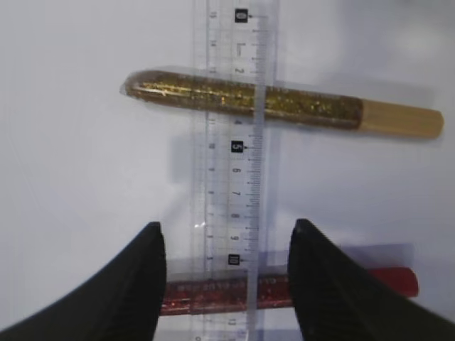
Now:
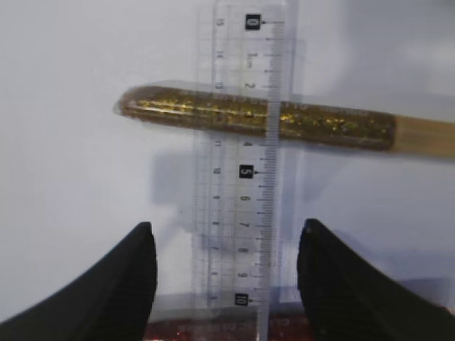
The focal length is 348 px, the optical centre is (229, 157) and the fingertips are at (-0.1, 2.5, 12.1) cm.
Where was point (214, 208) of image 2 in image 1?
[209, 179]
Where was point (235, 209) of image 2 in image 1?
[228, 179]
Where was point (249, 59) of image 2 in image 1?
[238, 48]
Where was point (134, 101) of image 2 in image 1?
[138, 83]
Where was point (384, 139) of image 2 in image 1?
[353, 119]
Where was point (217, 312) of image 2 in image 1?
[213, 271]
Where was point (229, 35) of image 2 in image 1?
[221, 27]
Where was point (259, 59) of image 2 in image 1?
[247, 48]
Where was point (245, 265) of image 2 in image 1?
[237, 229]
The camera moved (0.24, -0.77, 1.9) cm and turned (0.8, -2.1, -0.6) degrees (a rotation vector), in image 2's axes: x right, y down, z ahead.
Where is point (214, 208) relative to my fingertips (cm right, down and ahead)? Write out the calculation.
In image 1: (209, 179)
Lens distortion: small
Without the rotation = (209, 179) rotated by (-0.8, 2.1, 0.6) degrees = (222, 184)
Parallax in y = 184 - 208 = -24 px
Pixels from centre = 184 - 157 = 27 px
Depth = (focal length × move down - pixels from centre × move ahead) / parallax = (348 × (-0.77) - 27 × 1.9) / (-24) = (-267.96 - 51.3) / (-24) = -319.26 / (-24) = 13.3 cm
Right of the camera = (x - centre x) × depth / focal length = (214 - 229) × 13.3 / 348 = -0.6 cm
Down from the camera = (y - centre y) × depth / focal length = (208 - 157) × 13.3 / 348 = 1.9 cm
Offset = (right, down, depth) - fingertips = (-0.6, 1.9, 13.3) - (-0.1, 2.5, 12.1) = (-0.5, -0.6, 1.2) cm
If I closed now, would that point be between the fingertips? maybe
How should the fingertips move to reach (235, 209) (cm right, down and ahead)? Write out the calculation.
In image 1: (228, 179)
Lens distortion: small
Without the rotation = (228, 179) rotated by (-0.8, 2.1, 0.6) degrees = (241, 184)
Parallax in y = 184 - 209 = -25 px
Pixels from centre = 184 - 157 = 27 px
Depth = (focal length × move down - pixels from centre × move ahead) / parallax = (348 × (-0.77) - 27 × 1.9) / (-25) = (-267.96 - 51.3) / (-25) = -319.26 / (-25) = 12.8 cm
Right of the camera = (x - centre x) × depth / focal length = (235 - 229) × 12.8 / 348 = 0.2 cm
Down from the camera = (y - centre y) × depth / focal length = (209 - 157) × 12.8 / 348 = 1.9 cm
Offset = (right, down, depth) - fingertips = (0.2, 1.9, 12.8) - (-0.1, 2.5, 12.1) = (0.3, -0.6, 0.7) cm
If I closed now, would that point be between the fingertips? maybe
